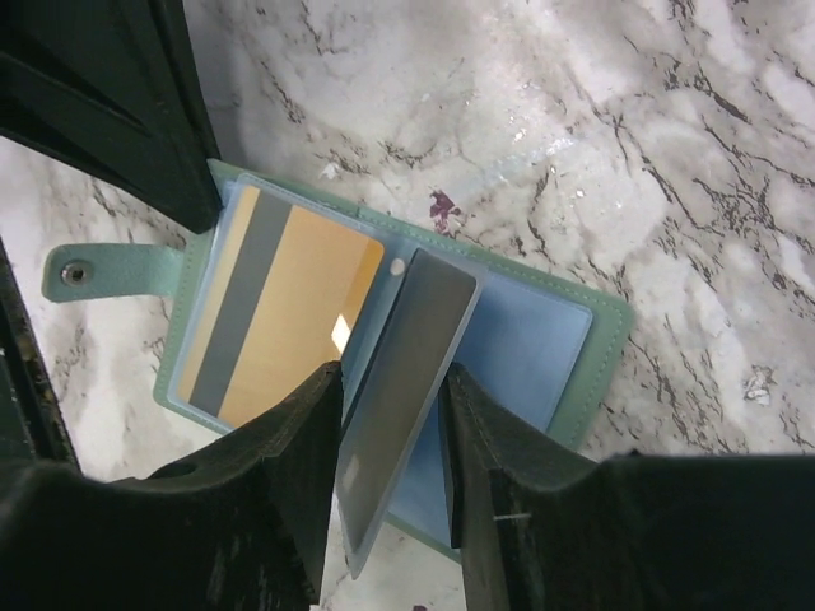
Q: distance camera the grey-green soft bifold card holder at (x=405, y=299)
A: Around 17.3cm.
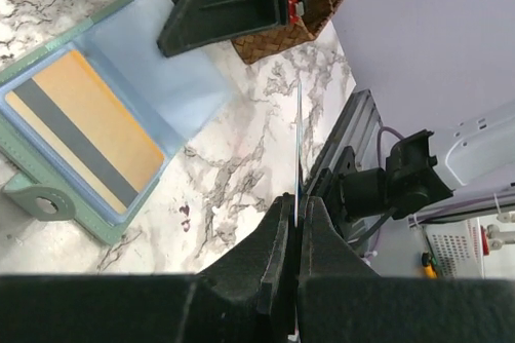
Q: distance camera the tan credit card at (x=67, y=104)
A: Around 22.0cm.
